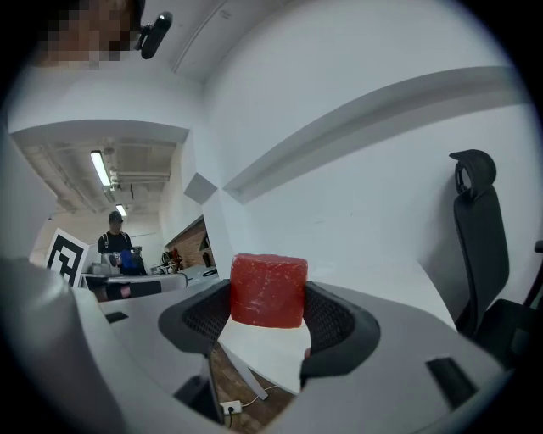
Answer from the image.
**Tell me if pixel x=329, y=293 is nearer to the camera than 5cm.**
no

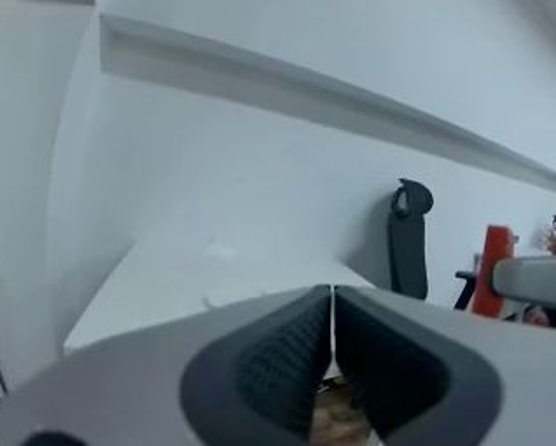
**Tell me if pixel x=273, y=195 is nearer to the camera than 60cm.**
no

